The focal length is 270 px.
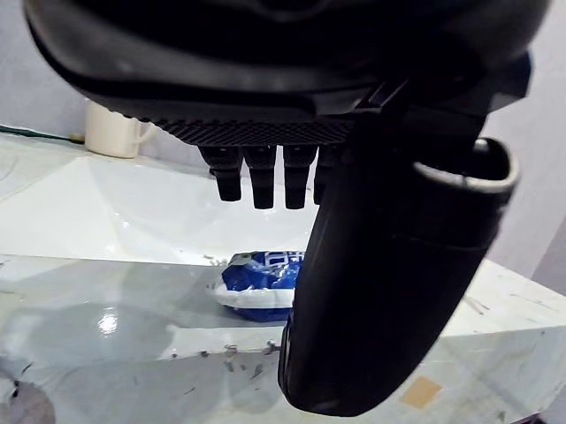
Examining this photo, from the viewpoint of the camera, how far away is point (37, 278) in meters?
0.14

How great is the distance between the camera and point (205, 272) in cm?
18.0

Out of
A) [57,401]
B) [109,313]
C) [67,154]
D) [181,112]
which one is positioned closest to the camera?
[181,112]

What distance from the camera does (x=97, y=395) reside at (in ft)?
0.34

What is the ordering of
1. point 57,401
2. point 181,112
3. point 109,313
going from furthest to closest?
point 109,313, point 57,401, point 181,112

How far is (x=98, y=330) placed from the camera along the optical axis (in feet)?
0.38

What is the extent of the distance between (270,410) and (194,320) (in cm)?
6.3

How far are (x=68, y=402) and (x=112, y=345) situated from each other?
23 millimetres

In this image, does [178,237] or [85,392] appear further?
[178,237]

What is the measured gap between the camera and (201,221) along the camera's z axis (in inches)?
18.03

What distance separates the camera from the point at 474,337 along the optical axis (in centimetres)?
19.9

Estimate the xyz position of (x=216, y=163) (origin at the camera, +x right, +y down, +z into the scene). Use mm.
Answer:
(-37, -28, 127)

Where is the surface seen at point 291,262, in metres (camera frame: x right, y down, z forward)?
(-0.001, 0.022, 0.148)

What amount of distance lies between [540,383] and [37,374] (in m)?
0.43

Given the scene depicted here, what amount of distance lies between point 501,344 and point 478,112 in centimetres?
25.3

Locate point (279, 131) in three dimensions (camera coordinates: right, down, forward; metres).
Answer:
(-0.004, -0.024, 0.071)

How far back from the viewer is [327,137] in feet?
0.24

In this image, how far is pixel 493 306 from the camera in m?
0.25

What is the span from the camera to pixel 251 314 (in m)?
0.14

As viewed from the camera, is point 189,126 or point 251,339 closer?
point 189,126

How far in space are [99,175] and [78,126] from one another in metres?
0.14

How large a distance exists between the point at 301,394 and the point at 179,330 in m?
0.08

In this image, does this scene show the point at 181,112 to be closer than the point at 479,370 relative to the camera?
Yes
